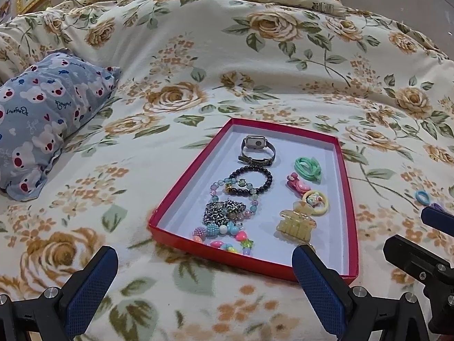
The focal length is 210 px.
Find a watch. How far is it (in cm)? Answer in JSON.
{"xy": [252, 142], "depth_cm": 35.3}
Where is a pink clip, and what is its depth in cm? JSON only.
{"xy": [294, 182], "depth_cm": 27.4}
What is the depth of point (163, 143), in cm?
43.7
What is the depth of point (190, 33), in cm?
53.3
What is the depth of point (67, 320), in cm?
5.5
